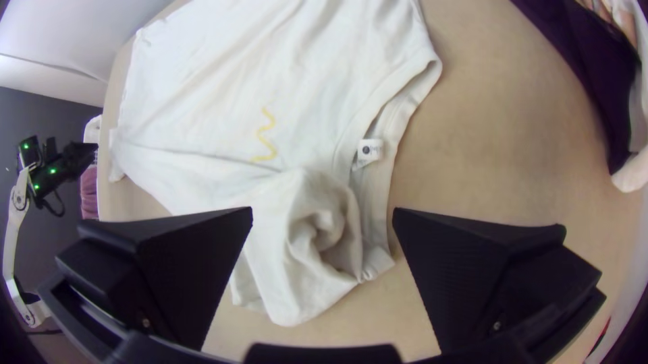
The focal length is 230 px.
- whats closer to the camera the spot at pixel <212, 24> or the spot at pixel <128, 136>
- the spot at pixel <212, 24>
- whats closer to the camera the spot at pixel <163, 30> or the spot at pixel <246, 343>
- the spot at pixel <246, 343>
- whats closer to the camera the spot at pixel <298, 87> or the spot at pixel <251, 9>
- the spot at pixel <298, 87>
- Is the spot at pixel <138, 114> out past 14 cm from the camera?
- yep
- Give an estimate of the distance between the spot at pixel <246, 343> and the spot at pixel <128, 136>.
- 44.3 cm
